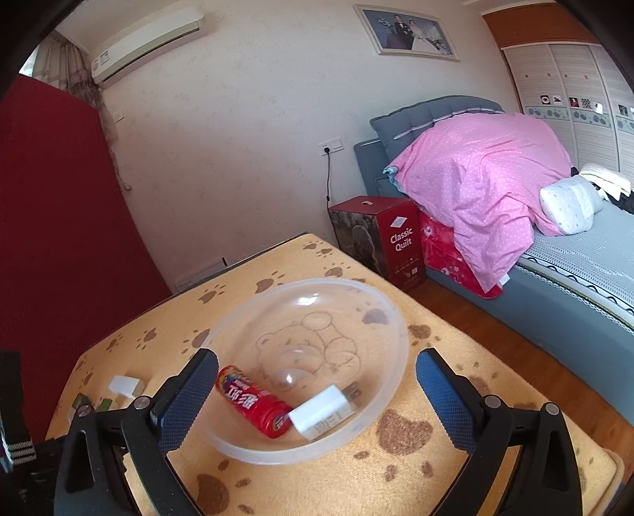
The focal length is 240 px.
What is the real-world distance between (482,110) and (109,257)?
293.9cm

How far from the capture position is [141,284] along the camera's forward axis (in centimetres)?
108.6

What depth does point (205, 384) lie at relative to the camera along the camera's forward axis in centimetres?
9.2

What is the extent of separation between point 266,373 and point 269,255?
1.100 ft

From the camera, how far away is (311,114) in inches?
54.33

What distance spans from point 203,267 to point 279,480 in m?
1.603

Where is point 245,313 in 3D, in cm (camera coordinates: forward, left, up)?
(30.6, 9.6, -4.4)

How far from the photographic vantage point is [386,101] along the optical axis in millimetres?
1470

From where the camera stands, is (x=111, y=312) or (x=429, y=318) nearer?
(x=429, y=318)

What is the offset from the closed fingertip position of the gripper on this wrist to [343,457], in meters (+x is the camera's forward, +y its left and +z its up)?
(0.019, -0.017, -0.096)

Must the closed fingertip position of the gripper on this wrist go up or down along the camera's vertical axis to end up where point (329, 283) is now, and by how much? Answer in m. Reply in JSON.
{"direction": "up", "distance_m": 0.032}

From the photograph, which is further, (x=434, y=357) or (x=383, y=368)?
(x=383, y=368)

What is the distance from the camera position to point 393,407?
173mm

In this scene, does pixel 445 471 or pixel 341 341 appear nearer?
pixel 445 471

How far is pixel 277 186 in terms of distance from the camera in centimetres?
149.8

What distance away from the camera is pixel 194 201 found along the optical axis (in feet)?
4.487

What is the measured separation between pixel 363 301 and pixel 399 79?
2.087 m

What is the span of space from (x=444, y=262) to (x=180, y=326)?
1232 millimetres

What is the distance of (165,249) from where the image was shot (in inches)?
55.18

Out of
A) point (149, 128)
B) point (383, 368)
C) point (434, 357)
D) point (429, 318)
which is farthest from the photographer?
point (149, 128)

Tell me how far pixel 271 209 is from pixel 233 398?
148.0 centimetres

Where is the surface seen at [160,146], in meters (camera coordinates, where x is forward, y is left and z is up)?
(1.154, 1.017, 0.860)

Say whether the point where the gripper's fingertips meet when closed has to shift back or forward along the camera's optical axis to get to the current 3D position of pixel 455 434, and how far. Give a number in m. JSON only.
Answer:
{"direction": "back", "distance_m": 0.065}

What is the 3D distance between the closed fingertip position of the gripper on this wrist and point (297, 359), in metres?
0.134

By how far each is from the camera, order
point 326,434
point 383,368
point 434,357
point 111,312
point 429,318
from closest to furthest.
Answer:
point 434,357 < point 326,434 < point 383,368 < point 429,318 < point 111,312

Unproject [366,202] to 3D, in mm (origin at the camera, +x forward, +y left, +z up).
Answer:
(1379, -283, 458)

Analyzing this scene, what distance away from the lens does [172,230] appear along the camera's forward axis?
1.378 metres
